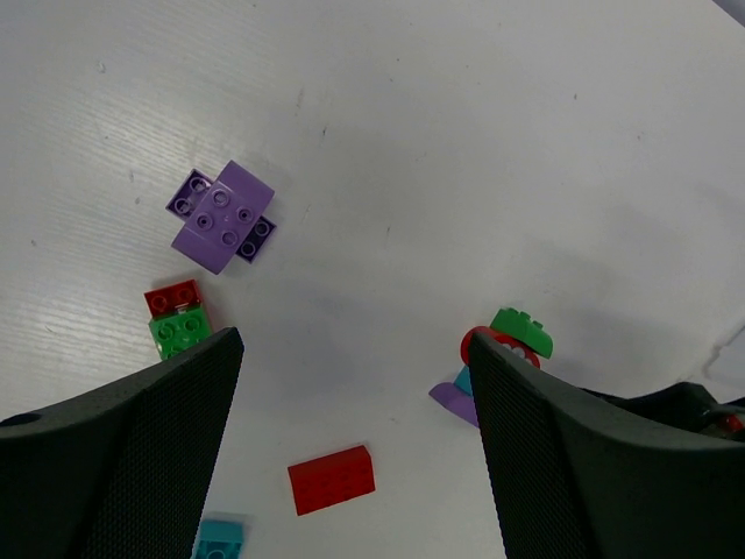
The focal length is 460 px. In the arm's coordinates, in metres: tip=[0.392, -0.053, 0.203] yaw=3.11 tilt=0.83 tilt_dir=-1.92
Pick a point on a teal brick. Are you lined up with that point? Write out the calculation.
Teal brick: at (219, 538)
Spot straight below the gripper: (277, 279)
Gap right in the picture ≈ -0.045 m
Gap up in the picture ≈ -0.186 m
Picture right, in the arm's axes = (cos(yaw), sin(yaw)) = (cos(3.11), sin(3.11)) = (-1.000, 0.032)
Picture up, in the arm's axes = (-sin(yaw), cos(yaw)) = (-0.032, -1.000)
Move = gap right × picture right + gap up × picture up = -0.045 × (-1.000, 0.032) + (-0.186) × (-0.032, -1.000) = (0.051, 0.185) m
Target = tip + move = (0.392, -0.053) + (0.051, 0.185) = (0.443, 0.132) m
Distance to move = √(0.051² + 0.185²) = 0.192 m
Lined up (within 0.02 m)? 0.192 ≥ 0.02, so no
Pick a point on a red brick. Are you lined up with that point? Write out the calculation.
Red brick: at (332, 478)
Spot straight below the gripper: (277, 279)
Gap right in the picture ≈ 0.039 m
Gap up in the picture ≈ -0.152 m
Picture right, in the arm's axes = (cos(yaw), sin(yaw)) = (cos(3.11), sin(3.11)) = (-1.000, 0.032)
Picture up, in the arm's axes = (-sin(yaw), cos(yaw)) = (-0.032, -1.000)
Move = gap right × picture right + gap up × picture up = 0.039 × (-1.000, 0.032) + (-0.152) × (-0.032, -1.000) = (-0.034, 0.153) m
Target = tip + move = (0.392, -0.053) + (-0.034, 0.153) = (0.358, 0.100) m
Distance to move = √((-0.034)² + 0.153²) = 0.157 m
Lined up (within 0.02 m)? 0.157 ≥ 0.02, so no
